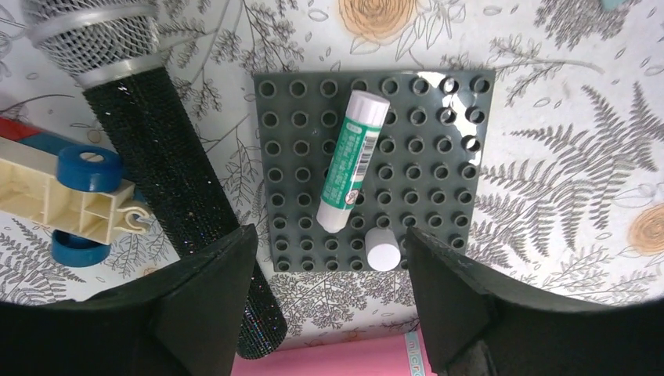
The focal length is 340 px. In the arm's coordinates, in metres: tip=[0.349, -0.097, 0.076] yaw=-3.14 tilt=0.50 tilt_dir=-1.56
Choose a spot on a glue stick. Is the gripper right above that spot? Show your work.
Glue stick: at (367, 107)
Spot straight below the gripper: (329, 203)
Gap right in the picture ≈ 0.018 m
Gap up in the picture ≈ 0.050 m
Picture right, in the arm's axes = (cos(yaw), sin(yaw)) = (cos(-3.14), sin(-3.14)) = (-1.000, -0.002)
Picture up, in the arm's axes = (-sin(yaw), cos(yaw)) = (0.002, -1.000)
Move = gap right × picture right + gap up × picture up = 0.018 × (-1.000, -0.002) + 0.050 × (0.002, -1.000) = (-0.018, -0.050) m
Target = tip + move = (0.349, -0.097) + (-0.018, -0.050) = (0.331, -0.147) m
Length of the move = √((-0.018)² + (-0.050)²) = 0.053 m
Lined up (within 0.02 m)? 0.053 ≥ 0.02, so no
